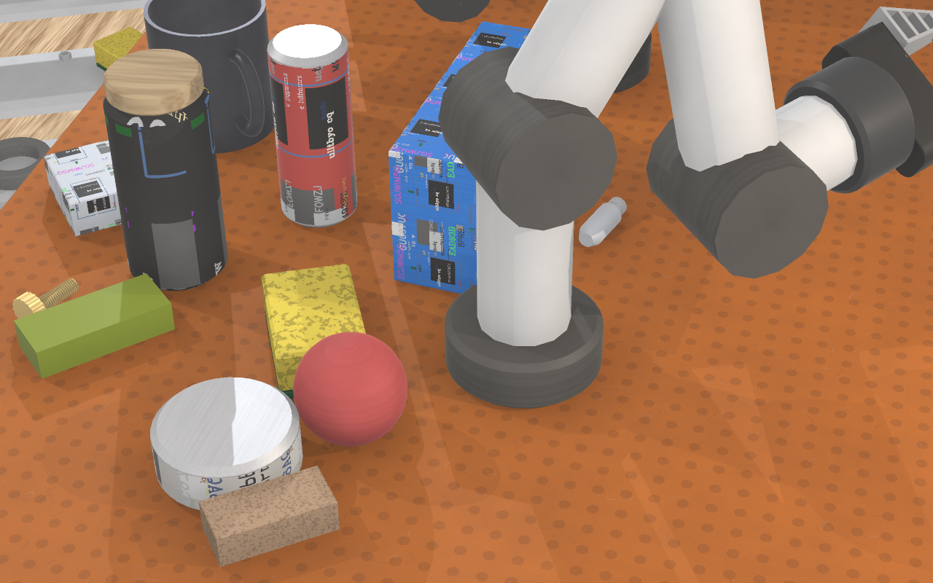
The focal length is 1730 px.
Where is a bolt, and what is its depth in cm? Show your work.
Position in the image: (44, 301)
Edge pixels: (13, 308), (77, 285)
Apparent span = sqrt((77 - 13)^2 + (308 - 285)^2) = 68 px
Real span ≈ 4.4 cm
Distance = focal length * real span / apparent span = 1730 * 4.4 / 68 = 111.9 cm
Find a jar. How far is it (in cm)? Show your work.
Position in the image: (165, 167)
Edge pixels: (148, 50), (185, 290)
Apparent span = sqrt((185 - 148)^2 + (290 - 50)^2) = 243 px
Real span ≈ 15.8 cm
Distance = focal length * real span / apparent span = 1730 * 15.8 / 243 = 112.5 cm
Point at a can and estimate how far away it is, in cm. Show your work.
Position in the image: (313, 124)
Edge pixels: (306, 25), (319, 226)
Apparent span = sqrt((319 - 306)^2 + (226 - 25)^2) = 201 px
Real span ≈ 13.9 cm
Distance = focal length * real span / apparent span = 1730 * 13.9 / 201 = 119.6 cm
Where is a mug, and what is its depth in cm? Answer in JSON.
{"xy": [221, 60], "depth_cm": 123.2}
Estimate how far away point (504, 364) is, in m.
1.027
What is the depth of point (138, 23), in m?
2.988
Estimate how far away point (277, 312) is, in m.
1.068
